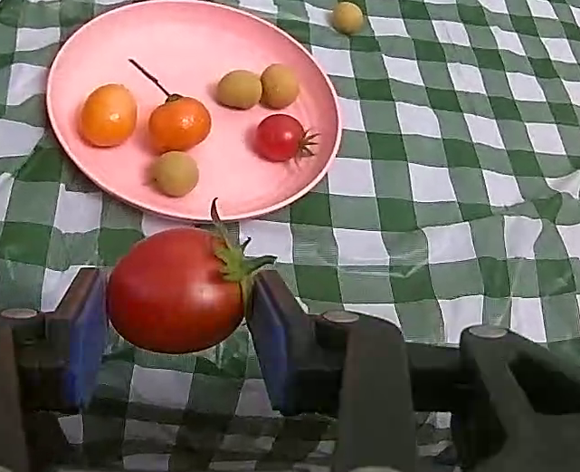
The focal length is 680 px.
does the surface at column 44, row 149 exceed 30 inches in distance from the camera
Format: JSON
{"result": false}

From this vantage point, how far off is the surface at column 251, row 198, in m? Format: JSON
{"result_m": 0.434}

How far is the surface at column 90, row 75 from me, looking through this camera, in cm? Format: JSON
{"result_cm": 44.5}

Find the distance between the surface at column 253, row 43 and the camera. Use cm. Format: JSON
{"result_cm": 49.9}

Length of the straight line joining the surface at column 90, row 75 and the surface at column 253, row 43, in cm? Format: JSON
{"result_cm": 13.0}

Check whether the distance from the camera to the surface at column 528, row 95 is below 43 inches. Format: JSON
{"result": true}

